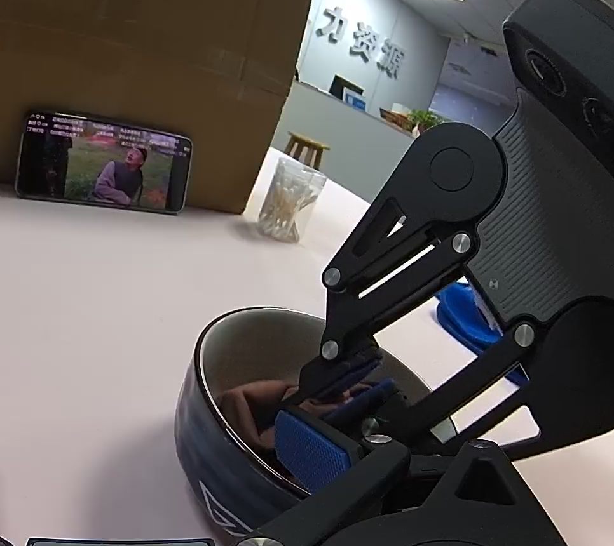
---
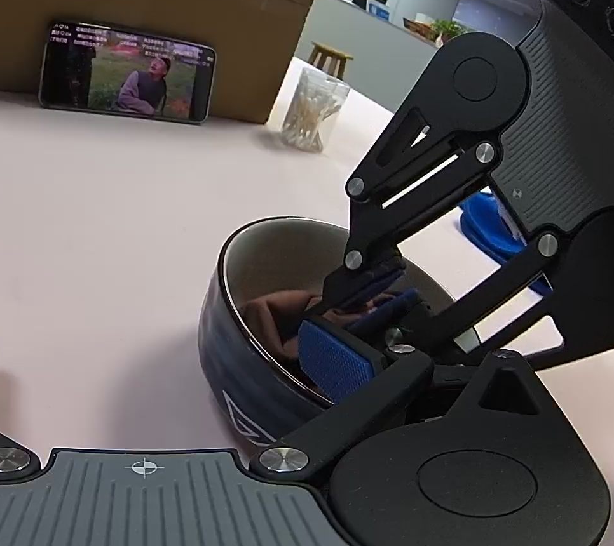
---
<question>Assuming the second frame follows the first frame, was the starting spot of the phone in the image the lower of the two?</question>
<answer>Yes.</answer>
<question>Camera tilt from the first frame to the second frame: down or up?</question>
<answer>Down.</answer>
